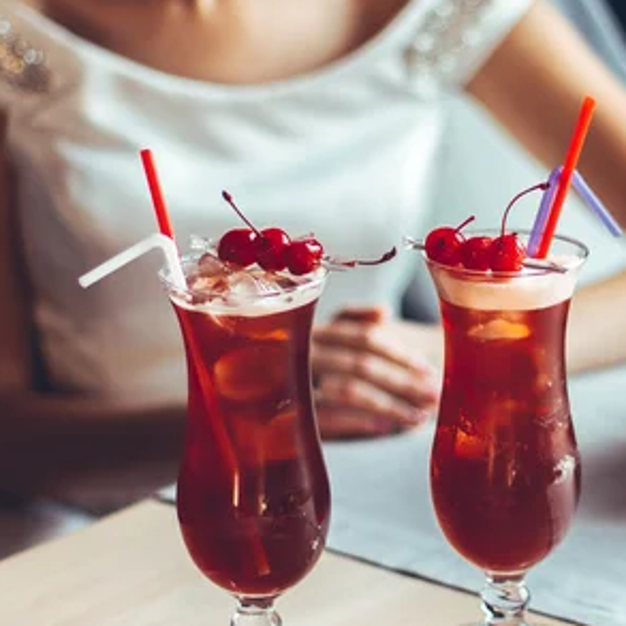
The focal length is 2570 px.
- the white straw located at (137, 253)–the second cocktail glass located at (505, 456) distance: 0.21 metres
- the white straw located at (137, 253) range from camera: 1.17 metres
